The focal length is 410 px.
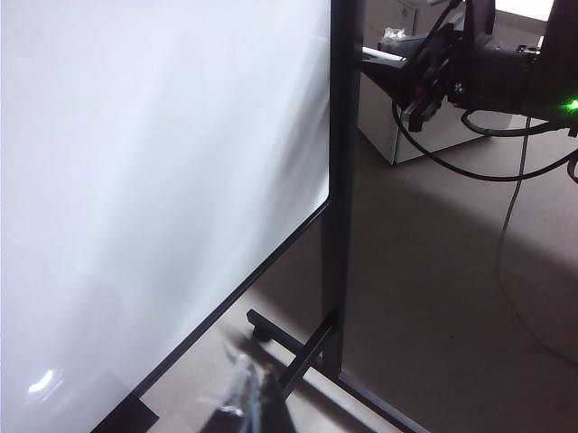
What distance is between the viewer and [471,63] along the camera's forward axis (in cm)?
35.4

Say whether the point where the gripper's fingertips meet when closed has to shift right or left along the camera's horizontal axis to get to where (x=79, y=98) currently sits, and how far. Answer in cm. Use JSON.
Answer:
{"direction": "left", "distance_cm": 10.9}

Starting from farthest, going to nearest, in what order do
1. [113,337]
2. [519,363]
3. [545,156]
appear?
1. [545,156]
2. [519,363]
3. [113,337]

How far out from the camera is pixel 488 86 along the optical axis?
35.2 cm

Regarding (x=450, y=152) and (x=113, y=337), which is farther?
(x=450, y=152)

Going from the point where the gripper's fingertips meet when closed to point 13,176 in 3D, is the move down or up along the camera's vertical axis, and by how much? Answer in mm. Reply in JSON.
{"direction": "up", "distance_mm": 59}

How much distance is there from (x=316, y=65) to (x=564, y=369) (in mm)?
1059

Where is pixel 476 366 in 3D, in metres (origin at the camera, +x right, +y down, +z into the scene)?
(0.460, 0.382, 1.054)

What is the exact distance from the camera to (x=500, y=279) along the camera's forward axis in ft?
4.027

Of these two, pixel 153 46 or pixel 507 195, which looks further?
pixel 507 195

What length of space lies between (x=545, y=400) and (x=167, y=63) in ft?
3.710

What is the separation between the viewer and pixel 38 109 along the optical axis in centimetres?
21.0

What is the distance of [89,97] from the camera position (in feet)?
0.752

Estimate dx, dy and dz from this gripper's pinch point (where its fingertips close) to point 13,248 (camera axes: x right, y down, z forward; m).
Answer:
(-0.148, -0.021, 0.135)

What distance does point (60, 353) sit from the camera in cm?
28.7

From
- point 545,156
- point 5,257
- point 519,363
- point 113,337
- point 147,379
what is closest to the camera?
point 5,257

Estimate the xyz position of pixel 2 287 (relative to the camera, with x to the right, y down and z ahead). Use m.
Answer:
(-0.167, 0.040, 0.233)

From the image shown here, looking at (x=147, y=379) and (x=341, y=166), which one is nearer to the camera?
(x=147, y=379)

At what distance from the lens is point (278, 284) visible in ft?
4.158

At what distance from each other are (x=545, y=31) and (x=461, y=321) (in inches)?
38.30

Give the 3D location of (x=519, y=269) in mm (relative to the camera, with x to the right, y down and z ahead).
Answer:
(676, 157, 1249)

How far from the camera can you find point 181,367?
3.652 ft

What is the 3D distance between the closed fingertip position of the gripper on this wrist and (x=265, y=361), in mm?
1073

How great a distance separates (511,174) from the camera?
5.044 feet

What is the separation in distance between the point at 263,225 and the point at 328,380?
2.423 ft

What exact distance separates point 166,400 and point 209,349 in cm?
16.3

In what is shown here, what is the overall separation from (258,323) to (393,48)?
84.6cm
